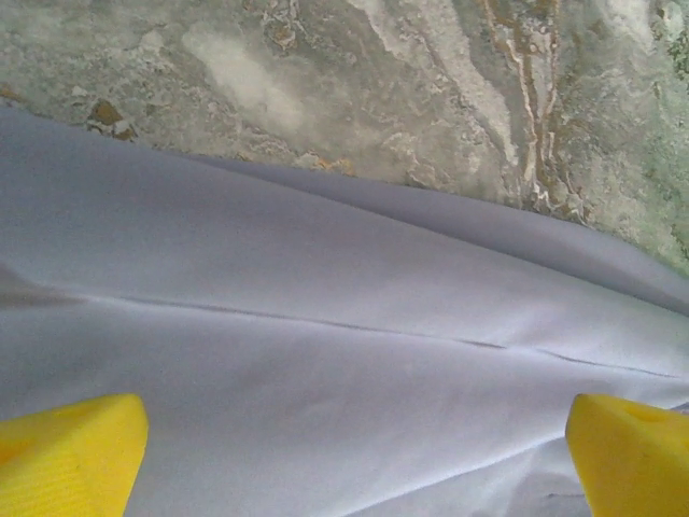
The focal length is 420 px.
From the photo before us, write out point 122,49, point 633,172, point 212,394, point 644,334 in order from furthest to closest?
point 644,334, point 633,172, point 212,394, point 122,49

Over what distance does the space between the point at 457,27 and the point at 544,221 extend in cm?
8.6

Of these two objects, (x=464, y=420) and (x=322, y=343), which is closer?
(x=322, y=343)

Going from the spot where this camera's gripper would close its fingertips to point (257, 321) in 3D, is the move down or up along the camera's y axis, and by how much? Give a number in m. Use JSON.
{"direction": "up", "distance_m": 0.018}

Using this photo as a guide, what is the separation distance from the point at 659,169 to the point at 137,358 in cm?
23.9

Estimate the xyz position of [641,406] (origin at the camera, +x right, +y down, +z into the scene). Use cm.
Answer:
(5.7, 2.9, 8.2)

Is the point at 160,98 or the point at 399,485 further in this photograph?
the point at 399,485

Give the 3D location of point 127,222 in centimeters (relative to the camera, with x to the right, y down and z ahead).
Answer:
(-4.9, -0.8, 9.3)

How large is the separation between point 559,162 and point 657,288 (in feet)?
0.397

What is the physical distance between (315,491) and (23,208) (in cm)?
11.3

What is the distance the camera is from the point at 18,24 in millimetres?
82

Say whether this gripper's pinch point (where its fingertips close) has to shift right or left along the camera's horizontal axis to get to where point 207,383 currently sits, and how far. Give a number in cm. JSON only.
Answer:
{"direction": "left", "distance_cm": 3.9}

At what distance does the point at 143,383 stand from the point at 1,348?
0.099ft

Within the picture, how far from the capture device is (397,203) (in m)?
0.137

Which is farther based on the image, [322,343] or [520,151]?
[520,151]

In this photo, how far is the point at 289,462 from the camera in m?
0.126

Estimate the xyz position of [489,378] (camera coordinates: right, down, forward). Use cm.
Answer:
(5.5, 4.7, 16.6)

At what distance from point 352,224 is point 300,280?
0.022 m

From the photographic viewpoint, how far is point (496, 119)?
147mm

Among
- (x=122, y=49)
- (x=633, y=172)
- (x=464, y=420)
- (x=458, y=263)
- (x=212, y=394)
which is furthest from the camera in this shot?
(x=633, y=172)

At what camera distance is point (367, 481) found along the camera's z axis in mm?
145

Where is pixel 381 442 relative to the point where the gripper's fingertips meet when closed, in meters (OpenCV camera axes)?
(0.010, 0.027, 0.050)

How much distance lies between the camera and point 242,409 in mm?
116

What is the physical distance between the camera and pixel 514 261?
0.517 ft

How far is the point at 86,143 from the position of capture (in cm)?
8.9

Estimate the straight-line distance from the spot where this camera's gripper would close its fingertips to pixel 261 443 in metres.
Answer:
0.042

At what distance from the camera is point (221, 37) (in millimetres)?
99
